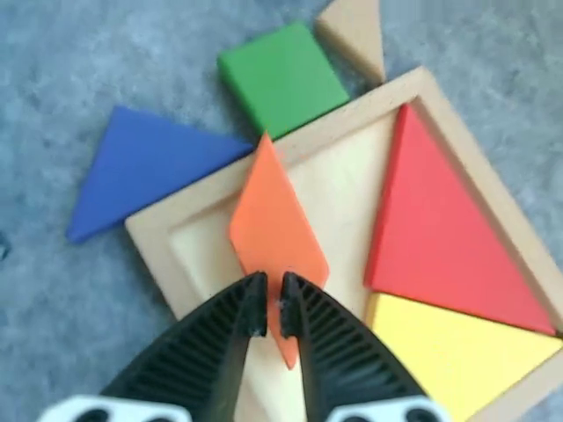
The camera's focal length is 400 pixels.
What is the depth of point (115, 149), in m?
0.107
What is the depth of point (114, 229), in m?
0.114
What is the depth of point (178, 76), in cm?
11.9
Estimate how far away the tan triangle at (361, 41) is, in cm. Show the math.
Physical size ≈ 1.7 cm
Edge pixels: (330, 45), (382, 40)
Size in the image = √((382 − 330)² + (45 − 40)²) = 52 px
Depth = focal length × physical size / size in the image = 400 × 1.7 / 52 = 13.1 cm
